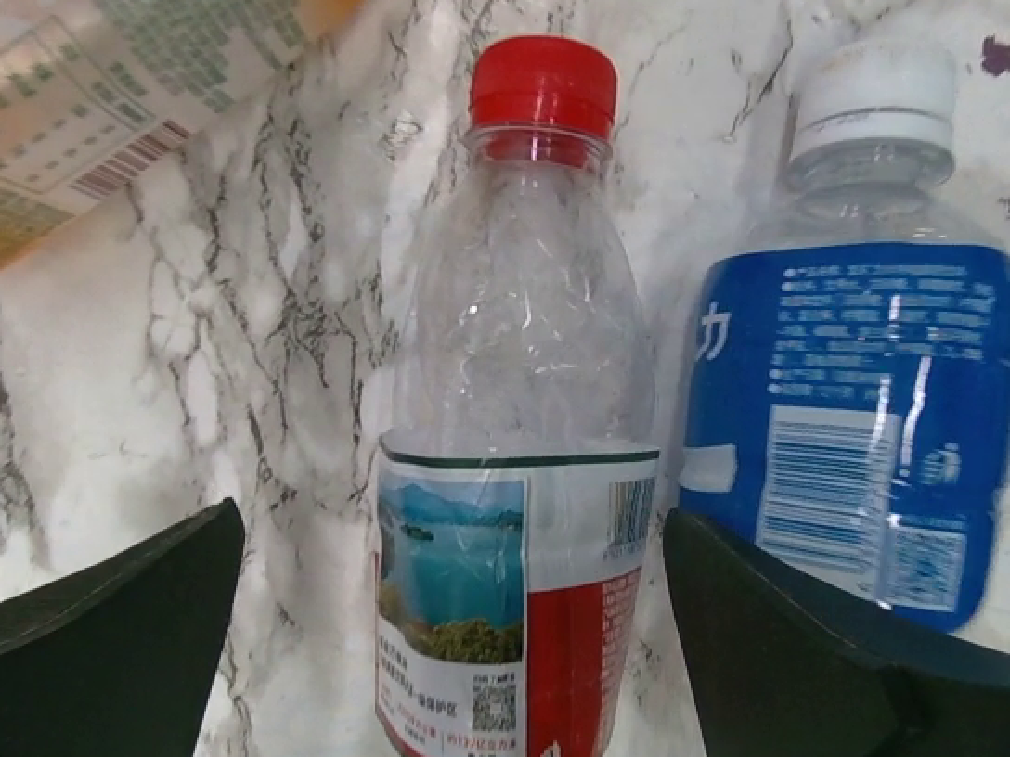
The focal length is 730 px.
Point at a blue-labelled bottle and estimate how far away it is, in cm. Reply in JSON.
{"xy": [856, 386], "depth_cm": 12.7}
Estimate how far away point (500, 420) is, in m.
0.139
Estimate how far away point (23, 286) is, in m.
0.190
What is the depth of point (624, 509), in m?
0.154
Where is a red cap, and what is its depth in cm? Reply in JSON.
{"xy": [535, 80], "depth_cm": 14.7}
